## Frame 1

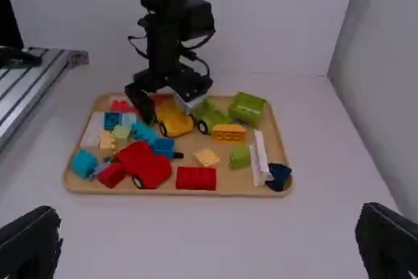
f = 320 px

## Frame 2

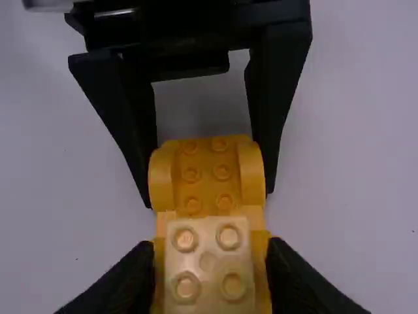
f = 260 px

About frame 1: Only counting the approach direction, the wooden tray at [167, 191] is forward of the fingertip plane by 32cm.
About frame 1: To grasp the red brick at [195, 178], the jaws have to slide left.
